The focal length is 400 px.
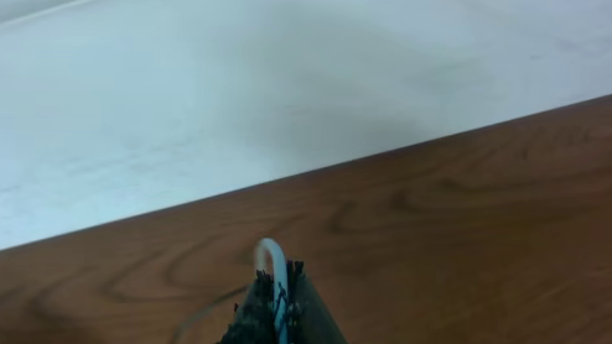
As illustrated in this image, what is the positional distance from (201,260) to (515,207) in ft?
1.415

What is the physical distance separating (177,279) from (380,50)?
0.396 meters

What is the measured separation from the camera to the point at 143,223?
23.40 inches

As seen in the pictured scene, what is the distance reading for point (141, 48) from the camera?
36.5 cm

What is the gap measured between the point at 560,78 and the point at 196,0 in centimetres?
49.0

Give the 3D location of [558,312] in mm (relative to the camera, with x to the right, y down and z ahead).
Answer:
(288, 162, 489)

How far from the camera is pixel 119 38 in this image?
13.84 inches

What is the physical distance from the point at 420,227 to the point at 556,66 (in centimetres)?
26.9

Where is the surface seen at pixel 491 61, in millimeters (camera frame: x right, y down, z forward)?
(221, -133, 501)

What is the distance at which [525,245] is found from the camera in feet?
1.742

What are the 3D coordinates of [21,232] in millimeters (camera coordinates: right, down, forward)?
(-427, 90, 563)

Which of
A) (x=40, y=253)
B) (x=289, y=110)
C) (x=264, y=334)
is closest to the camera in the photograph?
(x=264, y=334)

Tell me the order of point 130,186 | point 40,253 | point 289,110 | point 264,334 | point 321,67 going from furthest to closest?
point 40,253 > point 130,186 > point 289,110 > point 321,67 > point 264,334

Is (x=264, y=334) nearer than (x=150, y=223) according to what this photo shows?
Yes

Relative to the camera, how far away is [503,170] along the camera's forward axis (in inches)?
23.11

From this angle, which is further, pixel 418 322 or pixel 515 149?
pixel 515 149

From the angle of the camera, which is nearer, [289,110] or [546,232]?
[289,110]

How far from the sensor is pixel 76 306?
53.6 centimetres

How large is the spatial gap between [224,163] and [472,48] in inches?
13.18

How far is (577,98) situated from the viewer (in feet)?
2.034

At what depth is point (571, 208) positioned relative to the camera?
1.807 feet

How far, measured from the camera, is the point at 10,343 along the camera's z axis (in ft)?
1.699

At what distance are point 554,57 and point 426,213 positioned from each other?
0.817 ft
